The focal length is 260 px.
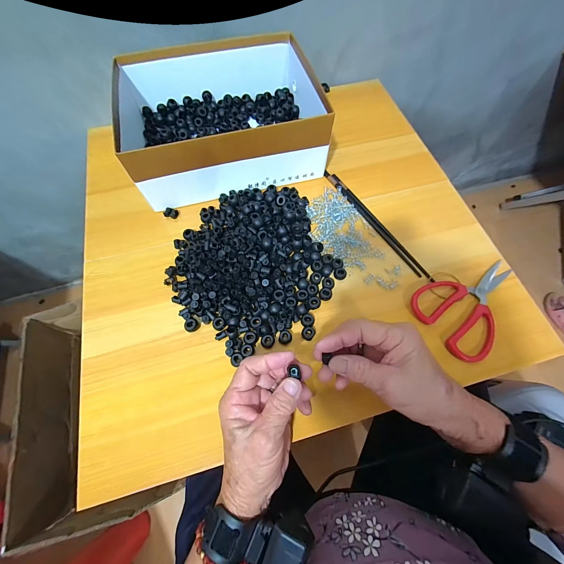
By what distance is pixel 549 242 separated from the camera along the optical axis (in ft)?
3.242

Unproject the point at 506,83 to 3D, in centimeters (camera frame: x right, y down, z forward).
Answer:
(58.7, -51.8, 68.9)

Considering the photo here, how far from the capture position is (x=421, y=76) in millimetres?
609

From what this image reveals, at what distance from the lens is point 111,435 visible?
0.989ft

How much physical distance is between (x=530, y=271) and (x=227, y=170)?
1.221 m

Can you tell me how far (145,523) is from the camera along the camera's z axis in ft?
2.014

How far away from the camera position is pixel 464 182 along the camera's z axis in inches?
40.17

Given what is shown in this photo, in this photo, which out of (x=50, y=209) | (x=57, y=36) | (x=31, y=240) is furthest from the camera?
(x=31, y=240)

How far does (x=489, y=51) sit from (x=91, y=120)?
2.849 feet

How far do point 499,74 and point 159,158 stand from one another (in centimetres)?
85.1

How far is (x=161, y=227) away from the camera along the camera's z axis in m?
0.411

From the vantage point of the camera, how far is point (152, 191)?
1.282 ft

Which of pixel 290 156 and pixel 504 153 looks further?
pixel 504 153

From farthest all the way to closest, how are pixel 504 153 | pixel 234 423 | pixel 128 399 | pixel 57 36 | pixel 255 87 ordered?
pixel 504 153 → pixel 255 87 → pixel 57 36 → pixel 128 399 → pixel 234 423

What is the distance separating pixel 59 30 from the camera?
0.377m

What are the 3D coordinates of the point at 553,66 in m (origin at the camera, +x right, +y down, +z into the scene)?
(0.692, -0.550, 0.674)

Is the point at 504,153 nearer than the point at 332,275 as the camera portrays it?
No

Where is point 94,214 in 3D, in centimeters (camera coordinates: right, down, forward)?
(-29.3, -10.6, 41.3)

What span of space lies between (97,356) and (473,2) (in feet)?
2.906

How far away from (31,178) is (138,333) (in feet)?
1.668

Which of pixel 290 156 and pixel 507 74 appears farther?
pixel 507 74

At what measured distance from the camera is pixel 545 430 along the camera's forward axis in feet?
1.452

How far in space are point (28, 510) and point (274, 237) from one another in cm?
66.1
